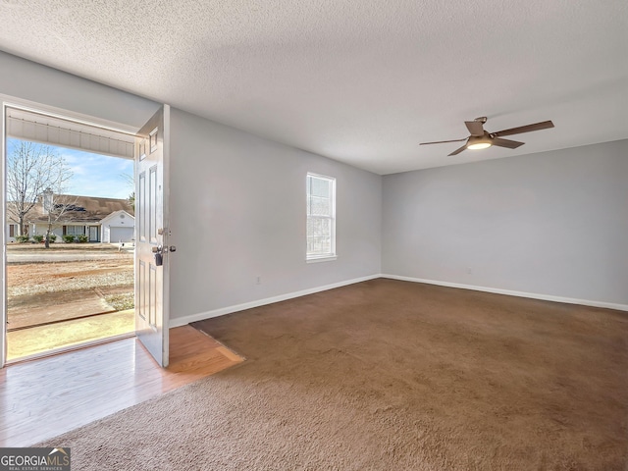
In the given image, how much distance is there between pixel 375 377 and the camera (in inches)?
82.0

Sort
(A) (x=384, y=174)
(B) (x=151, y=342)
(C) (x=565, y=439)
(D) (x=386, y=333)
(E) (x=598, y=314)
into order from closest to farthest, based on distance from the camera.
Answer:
1. (C) (x=565, y=439)
2. (B) (x=151, y=342)
3. (D) (x=386, y=333)
4. (E) (x=598, y=314)
5. (A) (x=384, y=174)

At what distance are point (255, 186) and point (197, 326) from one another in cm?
205

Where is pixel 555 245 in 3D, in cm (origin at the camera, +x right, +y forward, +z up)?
(418, 442, -18)

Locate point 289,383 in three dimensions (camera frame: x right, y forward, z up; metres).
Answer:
(-0.19, 1.99, -1.15)

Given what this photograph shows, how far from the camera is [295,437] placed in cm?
147

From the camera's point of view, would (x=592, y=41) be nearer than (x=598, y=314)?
Yes

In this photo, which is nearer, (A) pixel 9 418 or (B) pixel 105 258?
(A) pixel 9 418

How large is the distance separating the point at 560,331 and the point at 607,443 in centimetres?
212

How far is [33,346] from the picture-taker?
2.47 m

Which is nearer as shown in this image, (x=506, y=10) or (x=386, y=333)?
(x=506, y=10)

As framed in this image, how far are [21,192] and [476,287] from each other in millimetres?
7475

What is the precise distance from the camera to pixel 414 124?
133 inches

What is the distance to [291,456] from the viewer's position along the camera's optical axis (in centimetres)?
134

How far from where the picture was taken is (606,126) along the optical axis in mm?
3410

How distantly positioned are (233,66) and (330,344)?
278 cm

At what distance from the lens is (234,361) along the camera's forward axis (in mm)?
2314

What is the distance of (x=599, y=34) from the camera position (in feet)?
5.95

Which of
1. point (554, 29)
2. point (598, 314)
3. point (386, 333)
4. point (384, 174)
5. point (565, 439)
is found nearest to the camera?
point (565, 439)

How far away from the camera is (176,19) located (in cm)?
171

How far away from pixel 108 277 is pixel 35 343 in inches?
75.6

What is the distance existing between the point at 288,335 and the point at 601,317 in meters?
4.35

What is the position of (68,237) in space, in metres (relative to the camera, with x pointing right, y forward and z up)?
(-3.80, 3.95, -0.04)
